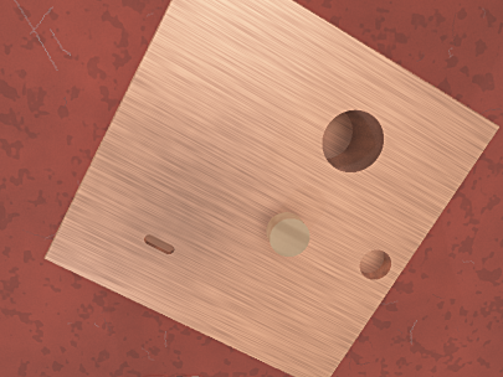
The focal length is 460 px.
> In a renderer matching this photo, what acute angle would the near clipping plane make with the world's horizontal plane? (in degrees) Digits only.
14
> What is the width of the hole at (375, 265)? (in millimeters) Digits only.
13
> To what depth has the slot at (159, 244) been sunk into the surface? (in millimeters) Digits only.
3
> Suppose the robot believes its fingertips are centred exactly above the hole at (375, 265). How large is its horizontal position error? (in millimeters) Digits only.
80
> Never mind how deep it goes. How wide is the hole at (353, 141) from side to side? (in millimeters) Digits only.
23
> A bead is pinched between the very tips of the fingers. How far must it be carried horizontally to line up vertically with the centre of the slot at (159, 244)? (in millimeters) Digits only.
27
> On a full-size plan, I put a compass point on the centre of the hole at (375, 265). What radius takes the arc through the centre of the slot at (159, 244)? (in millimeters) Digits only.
87
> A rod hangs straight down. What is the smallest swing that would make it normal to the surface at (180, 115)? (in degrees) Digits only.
0
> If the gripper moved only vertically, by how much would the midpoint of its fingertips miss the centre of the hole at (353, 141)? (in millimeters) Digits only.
93
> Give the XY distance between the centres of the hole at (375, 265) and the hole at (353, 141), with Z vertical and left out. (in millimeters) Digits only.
51
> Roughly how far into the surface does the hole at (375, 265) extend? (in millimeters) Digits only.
7
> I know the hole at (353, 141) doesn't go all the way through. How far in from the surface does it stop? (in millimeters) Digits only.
35
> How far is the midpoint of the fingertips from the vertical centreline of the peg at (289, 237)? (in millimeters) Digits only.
52
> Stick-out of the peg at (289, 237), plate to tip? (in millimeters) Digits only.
9
